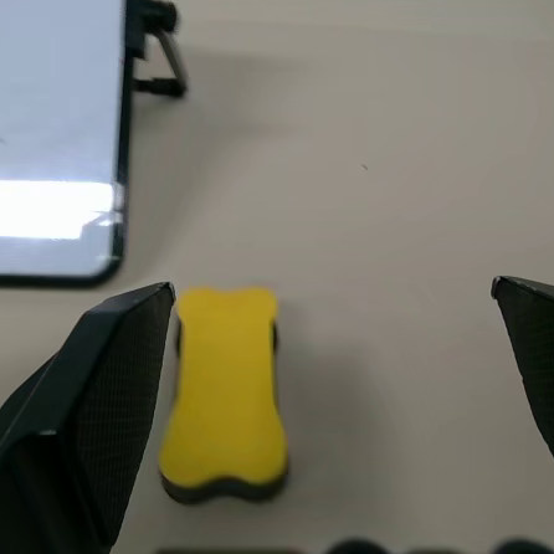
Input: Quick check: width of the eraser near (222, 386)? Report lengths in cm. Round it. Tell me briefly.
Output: To grasp the eraser near (222, 386), the gripper must open about 3 cm.
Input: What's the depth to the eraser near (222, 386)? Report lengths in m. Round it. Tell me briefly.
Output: The eraser near (222, 386) is at a depth of 0.16 m.
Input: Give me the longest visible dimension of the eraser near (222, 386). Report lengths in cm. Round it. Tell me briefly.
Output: At its longest, the eraser near (222, 386) measures roughly 7 cm.
